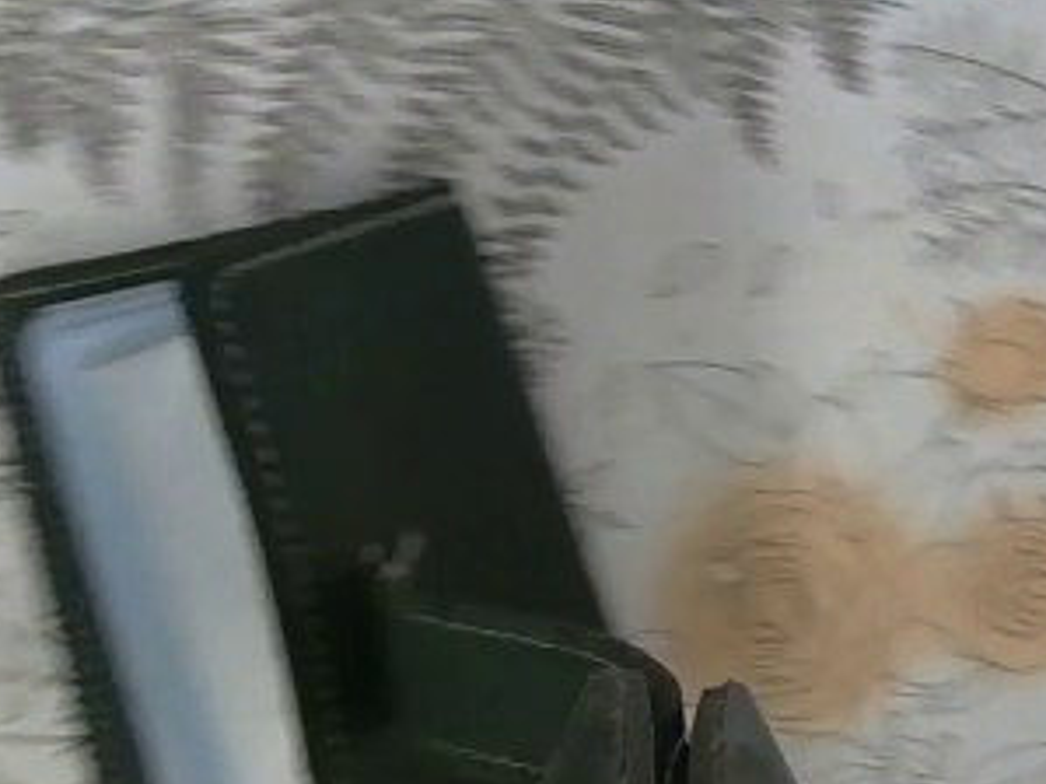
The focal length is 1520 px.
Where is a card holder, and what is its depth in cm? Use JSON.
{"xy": [274, 358], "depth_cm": 19.0}
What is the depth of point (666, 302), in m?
0.245
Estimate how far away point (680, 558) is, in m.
0.248
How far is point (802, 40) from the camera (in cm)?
24.5
